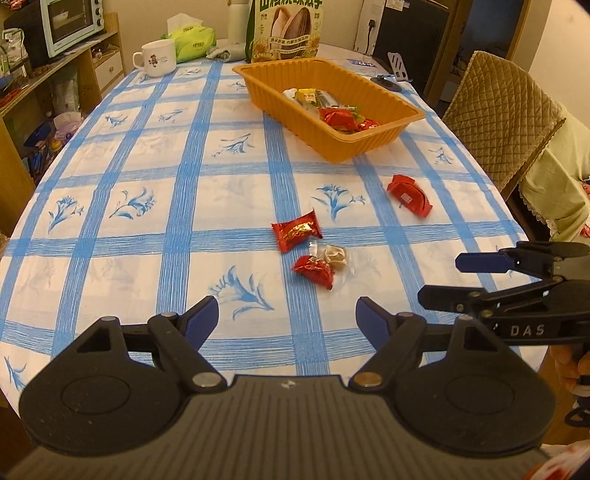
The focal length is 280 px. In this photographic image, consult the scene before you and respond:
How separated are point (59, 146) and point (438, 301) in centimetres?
119.5

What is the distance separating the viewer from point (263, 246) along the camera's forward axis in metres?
0.275

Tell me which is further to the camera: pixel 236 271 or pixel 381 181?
pixel 381 181

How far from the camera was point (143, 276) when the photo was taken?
239mm

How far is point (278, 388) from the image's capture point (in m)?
0.057

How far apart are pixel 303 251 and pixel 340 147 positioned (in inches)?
5.86

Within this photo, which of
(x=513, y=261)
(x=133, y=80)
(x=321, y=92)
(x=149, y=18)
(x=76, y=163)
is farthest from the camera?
(x=149, y=18)

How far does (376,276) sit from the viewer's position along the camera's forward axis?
0.266 metres

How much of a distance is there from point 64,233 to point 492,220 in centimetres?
60.1

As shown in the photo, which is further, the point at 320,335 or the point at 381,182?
the point at 381,182

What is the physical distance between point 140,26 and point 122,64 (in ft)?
0.793

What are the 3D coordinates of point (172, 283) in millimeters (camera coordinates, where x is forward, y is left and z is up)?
(238, 108, -47)

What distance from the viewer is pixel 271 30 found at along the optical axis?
20.41 inches

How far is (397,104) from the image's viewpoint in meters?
0.409

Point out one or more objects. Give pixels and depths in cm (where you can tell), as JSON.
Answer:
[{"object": "green tissue pack", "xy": [192, 38], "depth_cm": 57.5}, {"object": "white mug", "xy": [157, 59], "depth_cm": 49.4}, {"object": "larger red packet", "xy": [409, 194], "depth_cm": 32.3}, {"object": "orange tray", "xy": [383, 138]}, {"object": "clear-wrapped beige candy", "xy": [335, 254]}, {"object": "sunflower-seed bag", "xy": [284, 29], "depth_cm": 53.0}]

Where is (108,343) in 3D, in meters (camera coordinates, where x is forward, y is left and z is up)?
(0.077, 0.063, -0.039)

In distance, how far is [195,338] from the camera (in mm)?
104

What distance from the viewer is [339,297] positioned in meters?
0.248
